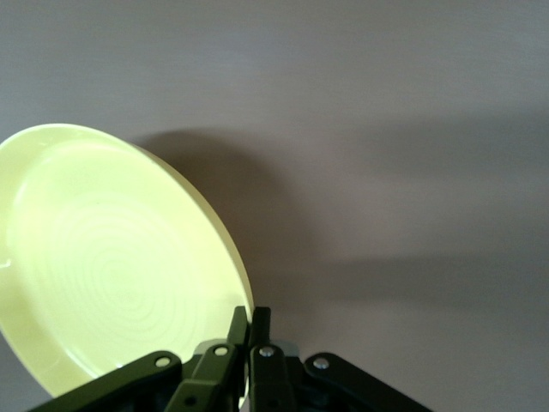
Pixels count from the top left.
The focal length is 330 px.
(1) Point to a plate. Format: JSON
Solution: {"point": [112, 267]}
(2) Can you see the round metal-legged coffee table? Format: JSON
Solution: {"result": false}
